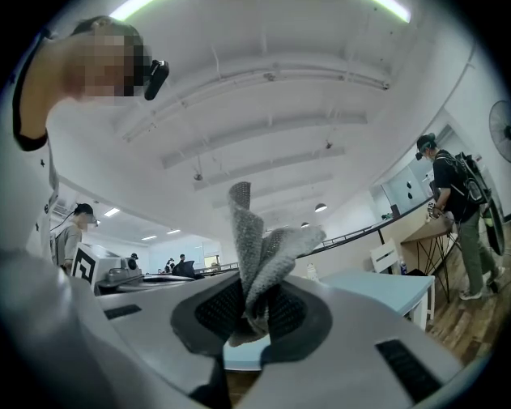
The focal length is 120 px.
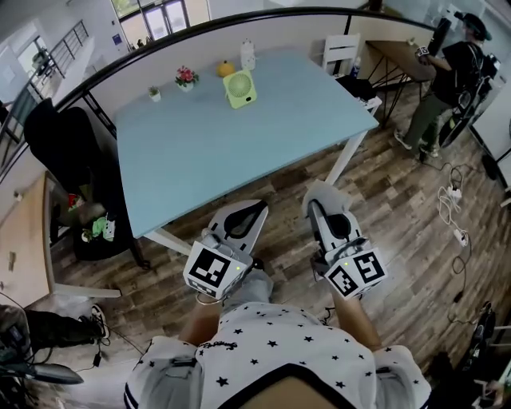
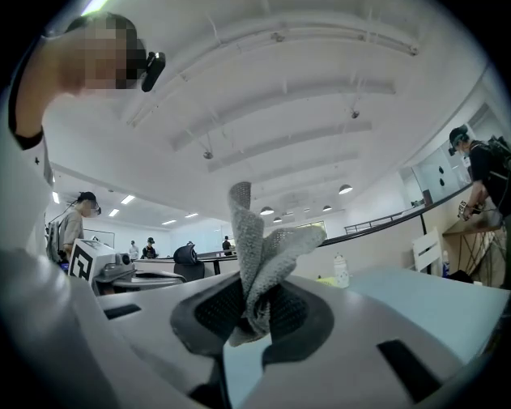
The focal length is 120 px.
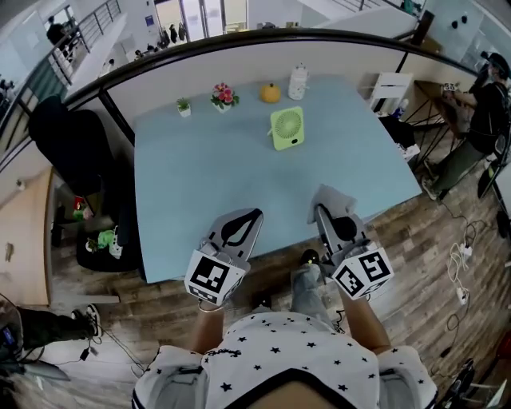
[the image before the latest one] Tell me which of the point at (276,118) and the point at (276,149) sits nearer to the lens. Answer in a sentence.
Of the point at (276,118) and the point at (276,149), the camera is closer to the point at (276,118).
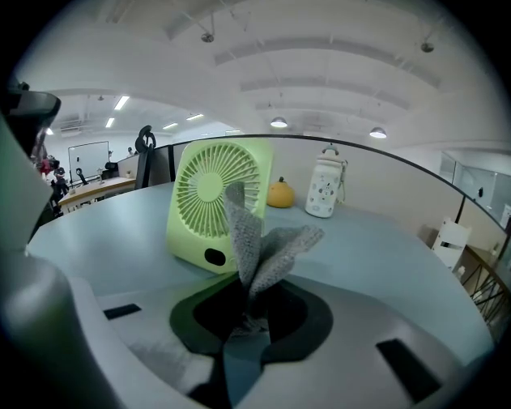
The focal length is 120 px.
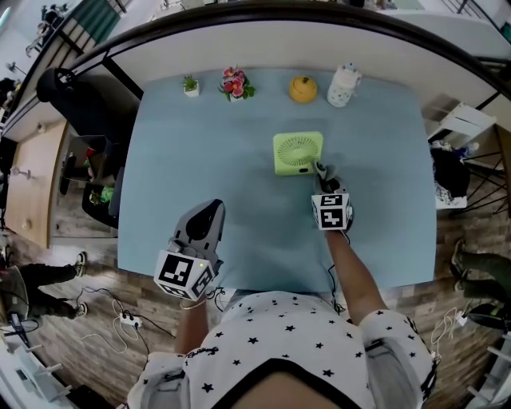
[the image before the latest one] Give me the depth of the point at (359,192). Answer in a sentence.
The point at (359,192) is at a depth of 0.39 metres.
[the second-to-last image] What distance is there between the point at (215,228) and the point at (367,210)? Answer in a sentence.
The distance of the point at (215,228) from the point at (367,210) is about 0.56 metres.
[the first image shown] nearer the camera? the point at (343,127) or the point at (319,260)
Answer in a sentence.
Between the point at (343,127) and the point at (319,260), the one more in the foreground is the point at (319,260).
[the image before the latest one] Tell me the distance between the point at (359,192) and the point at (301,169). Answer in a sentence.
The 3D distance between the point at (359,192) and the point at (301,169) comes to 0.25 metres.
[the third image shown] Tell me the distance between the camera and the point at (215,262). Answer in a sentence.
The distance between the lens and the point at (215,262) is 0.94 metres.
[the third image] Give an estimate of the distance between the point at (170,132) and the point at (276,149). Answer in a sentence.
Measured in 3D, the distance from the point at (170,132) to the point at (276,149) is 2.84 metres.
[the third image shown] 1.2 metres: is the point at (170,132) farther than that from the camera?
yes
